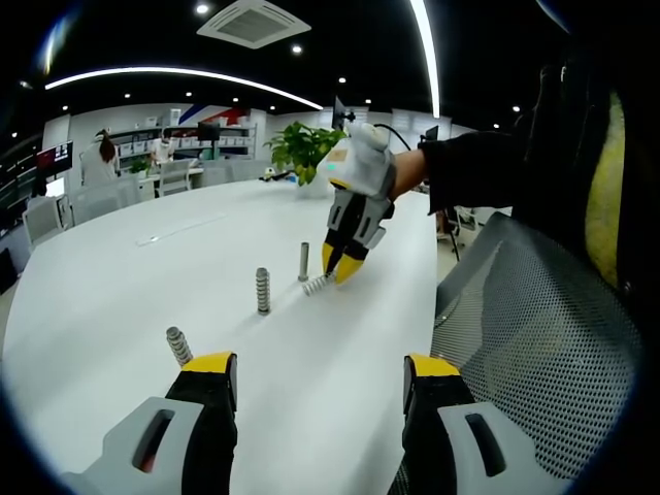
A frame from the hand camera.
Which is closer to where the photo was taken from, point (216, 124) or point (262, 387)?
point (262, 387)
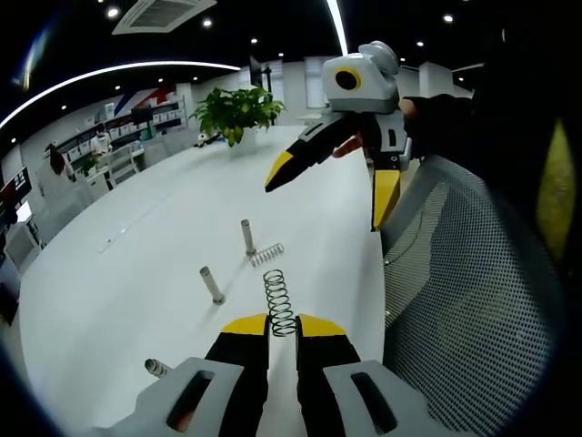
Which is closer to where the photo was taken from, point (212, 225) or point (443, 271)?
point (443, 271)
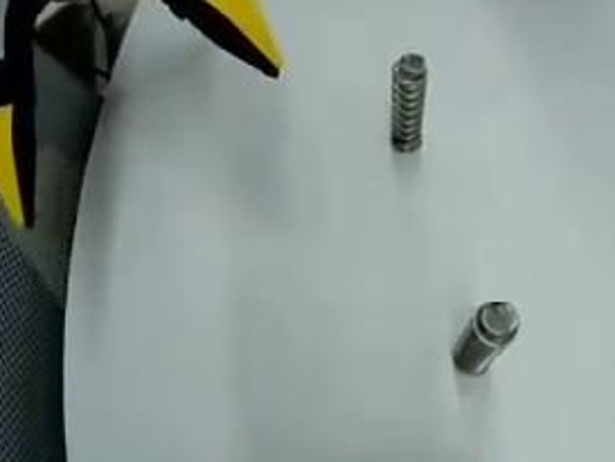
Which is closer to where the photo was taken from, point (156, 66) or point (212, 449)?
point (212, 449)
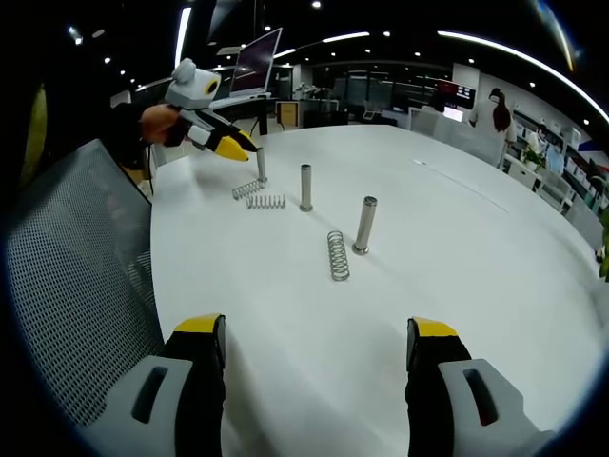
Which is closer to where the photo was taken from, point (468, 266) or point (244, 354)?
point (244, 354)
